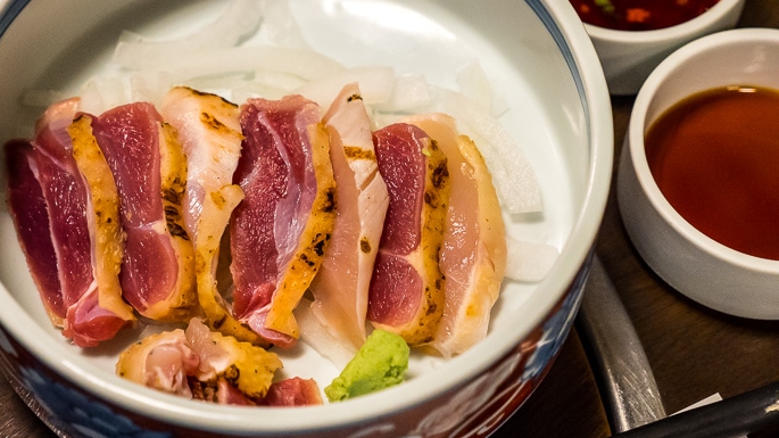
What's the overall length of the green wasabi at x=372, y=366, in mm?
19 millimetres.
